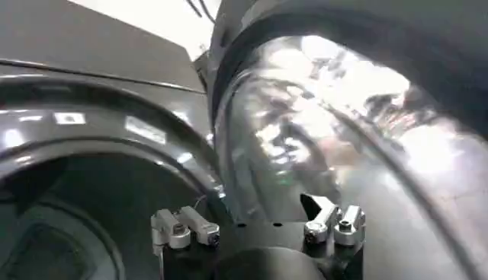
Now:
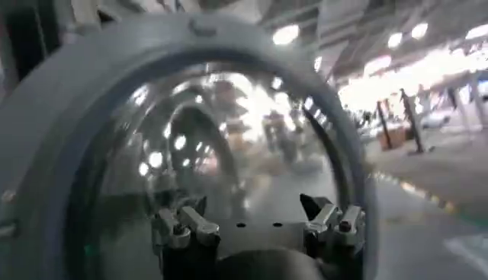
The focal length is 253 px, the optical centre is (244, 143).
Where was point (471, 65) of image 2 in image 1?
out of view
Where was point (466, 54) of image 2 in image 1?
out of view
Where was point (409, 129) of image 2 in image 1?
out of view
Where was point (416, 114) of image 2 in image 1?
out of view
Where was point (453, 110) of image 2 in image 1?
out of view
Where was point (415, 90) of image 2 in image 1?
out of view
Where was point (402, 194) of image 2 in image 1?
out of view
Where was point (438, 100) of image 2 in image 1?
out of view
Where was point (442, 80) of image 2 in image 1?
out of view
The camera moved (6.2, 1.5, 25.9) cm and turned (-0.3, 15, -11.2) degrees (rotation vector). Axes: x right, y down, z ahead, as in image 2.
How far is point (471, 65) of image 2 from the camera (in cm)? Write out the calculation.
Match in image 1: out of view, so can't triangulate
Depth ≈ 440.9 cm
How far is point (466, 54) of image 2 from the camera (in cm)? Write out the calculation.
Match in image 1: out of view, so can't triangulate
Depth ≈ 442.3 cm
